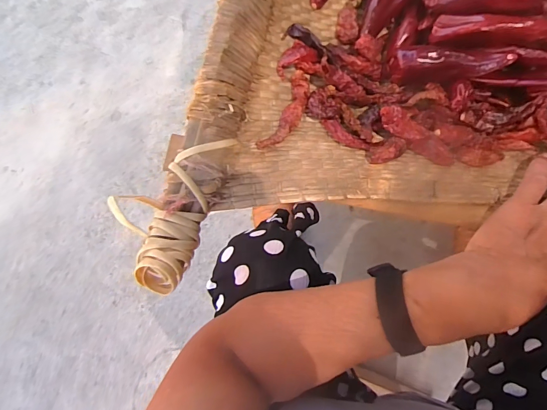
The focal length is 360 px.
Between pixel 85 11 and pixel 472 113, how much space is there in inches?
32.98

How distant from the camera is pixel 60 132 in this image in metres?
0.786

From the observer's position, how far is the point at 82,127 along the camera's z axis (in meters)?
0.766

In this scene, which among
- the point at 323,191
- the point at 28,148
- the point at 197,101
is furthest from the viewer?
the point at 28,148

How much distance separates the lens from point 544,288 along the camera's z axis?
10.07 inches

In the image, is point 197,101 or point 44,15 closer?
point 197,101

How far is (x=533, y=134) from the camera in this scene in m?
0.291

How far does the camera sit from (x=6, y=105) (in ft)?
2.454

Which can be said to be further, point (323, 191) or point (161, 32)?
point (161, 32)

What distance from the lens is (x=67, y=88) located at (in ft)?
2.568

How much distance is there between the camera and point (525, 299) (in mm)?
249

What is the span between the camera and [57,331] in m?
0.765

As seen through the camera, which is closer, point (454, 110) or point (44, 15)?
point (454, 110)

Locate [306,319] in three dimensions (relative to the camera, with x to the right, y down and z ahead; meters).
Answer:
(0.025, 0.088, 0.272)

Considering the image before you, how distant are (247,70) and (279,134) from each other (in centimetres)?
5.4

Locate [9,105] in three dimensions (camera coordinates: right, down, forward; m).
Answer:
(-0.557, -0.209, 0.750)

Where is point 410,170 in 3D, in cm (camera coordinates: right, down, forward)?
(11.3, -2.9, 29.3)

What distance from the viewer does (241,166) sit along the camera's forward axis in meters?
0.270

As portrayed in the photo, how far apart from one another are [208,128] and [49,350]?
30.25 inches

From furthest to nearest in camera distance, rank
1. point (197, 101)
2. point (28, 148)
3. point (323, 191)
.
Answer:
1. point (28, 148)
2. point (323, 191)
3. point (197, 101)

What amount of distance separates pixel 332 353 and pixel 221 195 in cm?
14.6

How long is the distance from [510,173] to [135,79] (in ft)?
2.476
